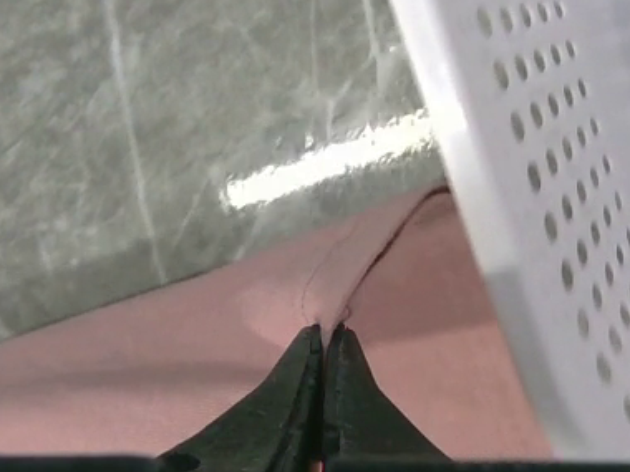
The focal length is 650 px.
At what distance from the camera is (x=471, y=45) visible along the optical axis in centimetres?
12.9

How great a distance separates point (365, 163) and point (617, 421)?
0.419ft

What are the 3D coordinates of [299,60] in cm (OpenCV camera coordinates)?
(-0.5, -6.3, 23.7)

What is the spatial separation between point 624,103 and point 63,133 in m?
0.238

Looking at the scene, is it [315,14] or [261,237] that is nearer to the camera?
[315,14]

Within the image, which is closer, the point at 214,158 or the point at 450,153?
the point at 450,153

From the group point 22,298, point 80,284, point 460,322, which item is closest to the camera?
point 460,322

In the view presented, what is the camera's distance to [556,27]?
6.54 inches

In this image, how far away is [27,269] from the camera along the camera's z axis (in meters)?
0.345

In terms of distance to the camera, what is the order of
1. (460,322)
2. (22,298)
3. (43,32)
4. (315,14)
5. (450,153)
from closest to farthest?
(450,153)
(460,322)
(315,14)
(43,32)
(22,298)

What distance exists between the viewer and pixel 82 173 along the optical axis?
0.306 m

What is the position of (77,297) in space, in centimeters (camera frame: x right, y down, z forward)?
(-11.8, 3.1, 33.1)

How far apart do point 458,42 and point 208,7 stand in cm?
15.1

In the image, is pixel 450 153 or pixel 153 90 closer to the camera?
pixel 450 153

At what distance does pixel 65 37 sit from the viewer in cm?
29.0

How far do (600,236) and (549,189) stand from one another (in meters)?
0.030

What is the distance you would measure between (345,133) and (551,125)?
0.096m

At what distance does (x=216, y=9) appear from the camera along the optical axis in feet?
0.817

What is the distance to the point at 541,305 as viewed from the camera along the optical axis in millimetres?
129

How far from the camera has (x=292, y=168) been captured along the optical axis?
0.250m

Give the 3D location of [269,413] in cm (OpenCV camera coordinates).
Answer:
(-0.6, 2.5, 9.3)

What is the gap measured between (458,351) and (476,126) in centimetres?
9.3

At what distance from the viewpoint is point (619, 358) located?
148 millimetres
